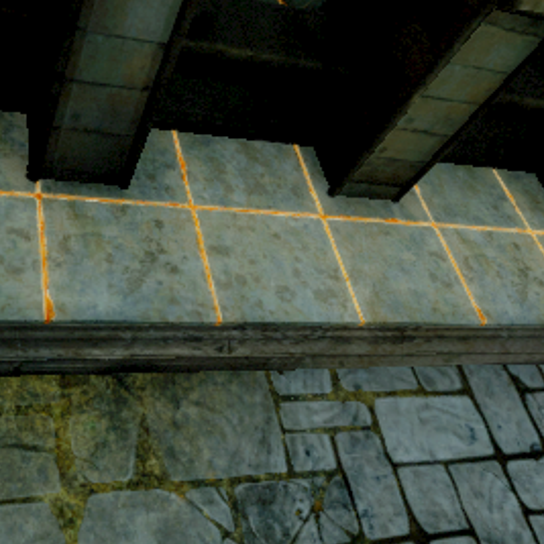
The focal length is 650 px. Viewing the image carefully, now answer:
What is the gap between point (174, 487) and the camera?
3.84 metres

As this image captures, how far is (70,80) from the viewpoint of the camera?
12.0ft

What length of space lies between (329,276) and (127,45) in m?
2.24

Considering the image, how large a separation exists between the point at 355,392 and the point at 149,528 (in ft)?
5.93

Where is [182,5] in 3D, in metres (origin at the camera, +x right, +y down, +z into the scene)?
(-0.51, -1.50, 3.52)

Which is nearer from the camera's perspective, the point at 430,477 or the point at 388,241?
the point at 430,477

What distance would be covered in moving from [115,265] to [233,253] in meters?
0.90

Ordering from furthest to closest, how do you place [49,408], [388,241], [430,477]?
1. [388,241]
2. [430,477]
3. [49,408]

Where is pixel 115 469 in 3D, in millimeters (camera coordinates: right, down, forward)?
(-913, 1116, 3720)

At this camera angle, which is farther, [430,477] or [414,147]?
[414,147]

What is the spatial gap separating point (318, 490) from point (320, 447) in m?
0.28

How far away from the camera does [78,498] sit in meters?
3.54

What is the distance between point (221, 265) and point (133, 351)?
865mm

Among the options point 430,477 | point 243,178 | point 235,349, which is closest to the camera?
point 235,349

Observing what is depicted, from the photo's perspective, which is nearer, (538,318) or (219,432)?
(219,432)

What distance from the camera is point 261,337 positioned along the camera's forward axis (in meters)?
4.50

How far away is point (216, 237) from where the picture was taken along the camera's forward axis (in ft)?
15.2

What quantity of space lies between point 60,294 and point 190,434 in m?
1.17

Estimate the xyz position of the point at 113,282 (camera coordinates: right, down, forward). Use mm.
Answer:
(-1018, 59, 4029)

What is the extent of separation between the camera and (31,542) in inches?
131

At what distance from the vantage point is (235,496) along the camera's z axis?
4.00 meters

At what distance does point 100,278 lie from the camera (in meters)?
4.00

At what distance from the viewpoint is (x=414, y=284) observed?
530 cm
